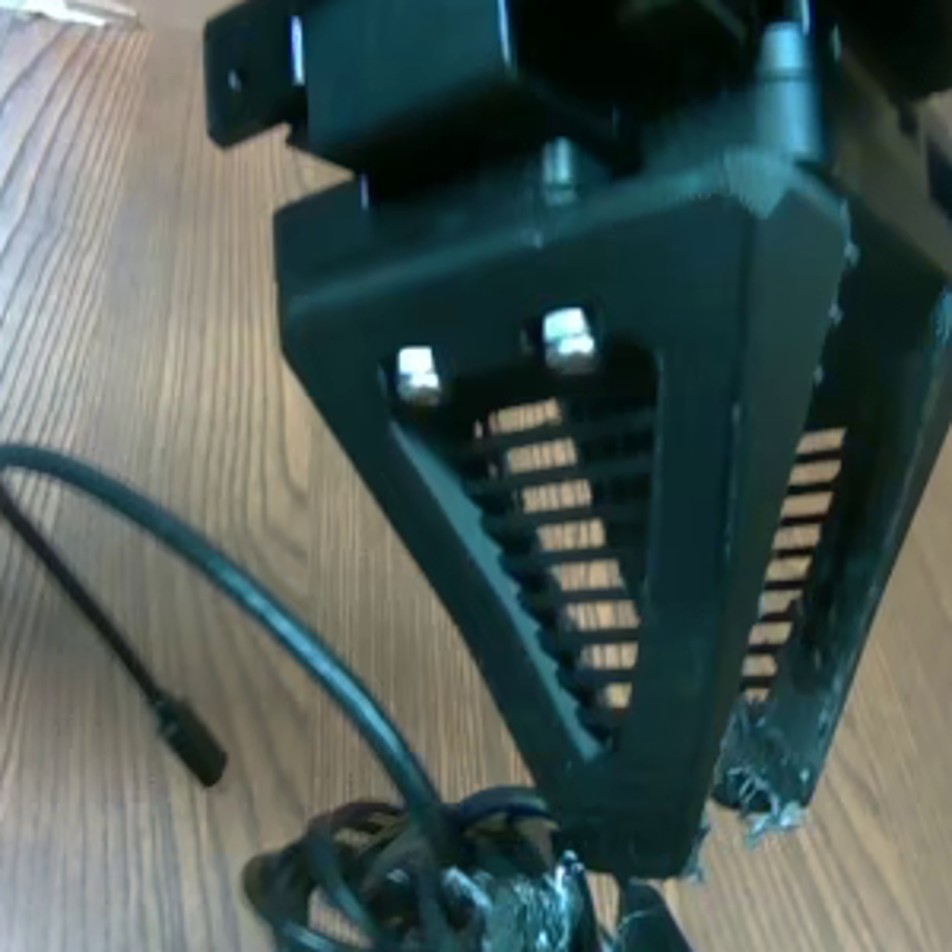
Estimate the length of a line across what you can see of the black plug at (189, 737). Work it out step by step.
Physical size ≈ 4.6 cm
Edge pixels: (157, 699), (220, 775)
Apparent size = √((220 - 157)² + (775 - 699)²) = 99 px
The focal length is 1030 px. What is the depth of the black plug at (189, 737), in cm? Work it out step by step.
Distance from the camera = focal length × physical size / apparent size = 1030 × 4.6 / 99 = 47.9 cm
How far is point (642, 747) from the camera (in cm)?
11.8
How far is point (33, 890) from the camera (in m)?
0.40
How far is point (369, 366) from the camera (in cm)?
11.9
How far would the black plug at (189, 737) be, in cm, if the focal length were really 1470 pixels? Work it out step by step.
Distance from the camera = focal length × physical size / apparent size = 1470 × 4.6 / 99 = 68.3 cm
